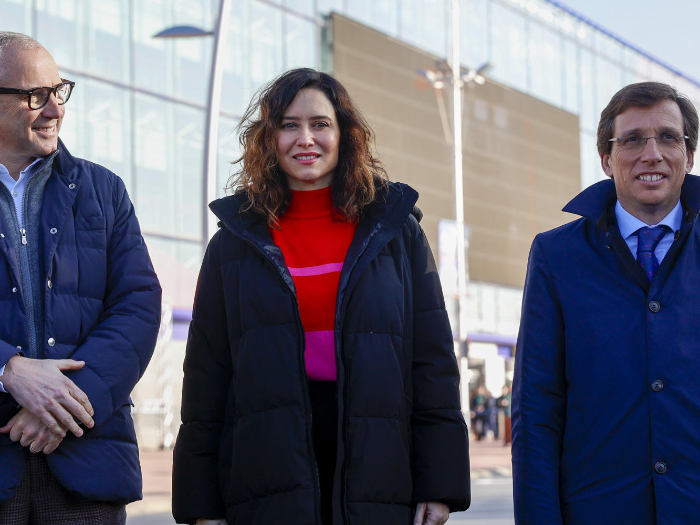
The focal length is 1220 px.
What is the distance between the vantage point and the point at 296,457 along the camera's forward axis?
345cm

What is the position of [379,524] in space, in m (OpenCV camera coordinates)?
(0.08, 0.74, 3.43)

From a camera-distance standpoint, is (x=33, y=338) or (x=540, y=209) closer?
(x=33, y=338)

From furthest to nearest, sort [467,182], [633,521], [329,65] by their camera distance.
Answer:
[467,182]
[329,65]
[633,521]

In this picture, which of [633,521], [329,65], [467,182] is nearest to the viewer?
[633,521]

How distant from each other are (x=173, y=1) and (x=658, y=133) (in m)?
33.3

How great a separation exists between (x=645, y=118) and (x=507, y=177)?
176 ft

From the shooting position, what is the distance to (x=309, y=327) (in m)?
3.61

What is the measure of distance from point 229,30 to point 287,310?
3510 centimetres

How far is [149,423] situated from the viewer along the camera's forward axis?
30.8m

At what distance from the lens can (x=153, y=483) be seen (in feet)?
64.5

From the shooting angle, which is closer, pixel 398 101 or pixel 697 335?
pixel 697 335

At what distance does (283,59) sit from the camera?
40.9 meters

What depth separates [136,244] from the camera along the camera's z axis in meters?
3.70

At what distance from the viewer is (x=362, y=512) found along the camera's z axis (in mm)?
3418

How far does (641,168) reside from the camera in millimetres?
3582

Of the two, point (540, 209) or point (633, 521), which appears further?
point (540, 209)

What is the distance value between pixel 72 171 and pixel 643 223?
171 cm

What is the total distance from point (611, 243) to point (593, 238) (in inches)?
3.0

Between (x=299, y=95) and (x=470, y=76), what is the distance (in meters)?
31.7

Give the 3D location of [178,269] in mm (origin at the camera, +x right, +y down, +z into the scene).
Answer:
(-4800, 184, 34112)

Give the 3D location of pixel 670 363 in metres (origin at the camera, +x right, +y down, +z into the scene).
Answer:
(0.88, 0.28, 3.36)

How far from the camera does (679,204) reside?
3.66 metres
